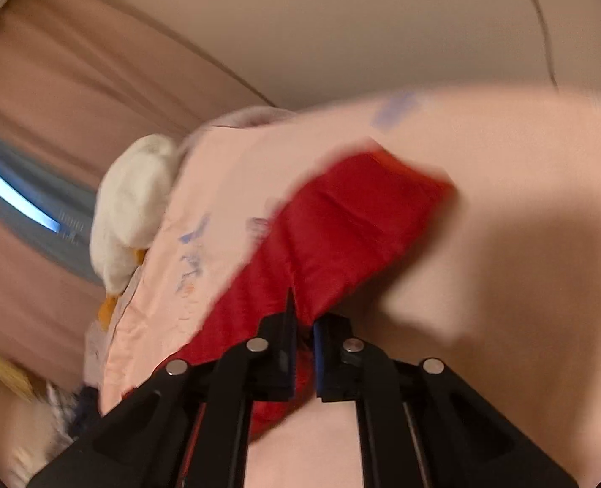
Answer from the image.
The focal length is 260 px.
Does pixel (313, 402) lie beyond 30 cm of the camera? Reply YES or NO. NO
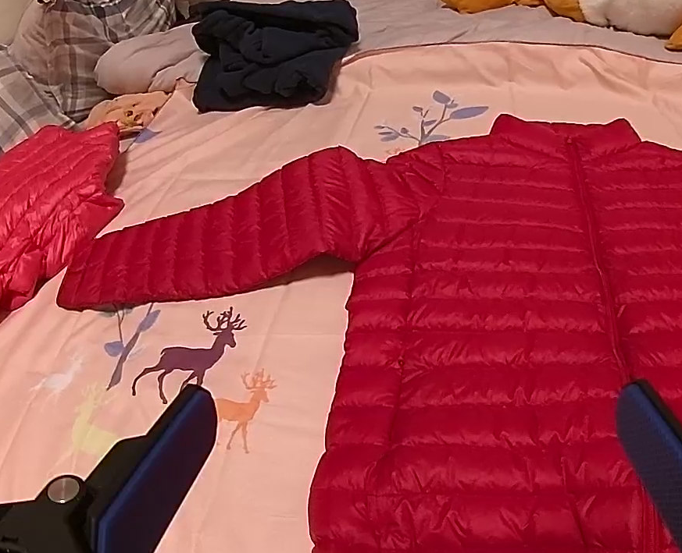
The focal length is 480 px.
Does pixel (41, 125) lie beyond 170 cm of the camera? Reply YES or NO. NO
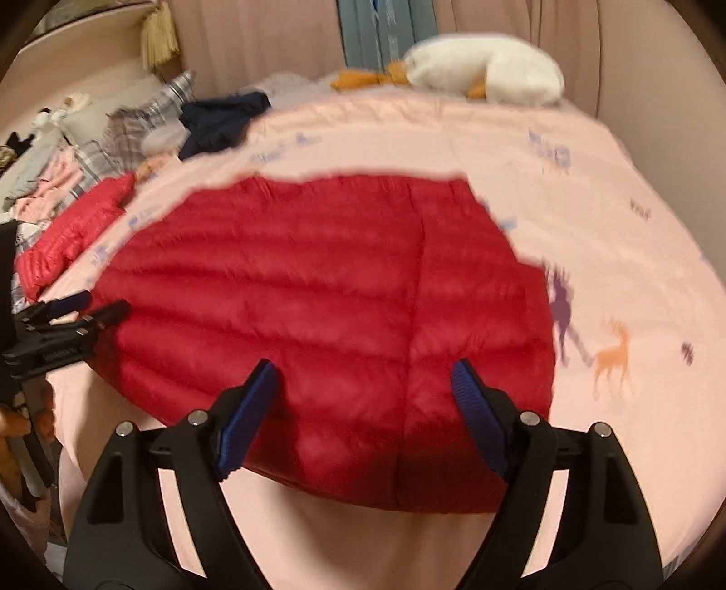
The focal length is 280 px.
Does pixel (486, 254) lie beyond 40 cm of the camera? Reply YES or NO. NO
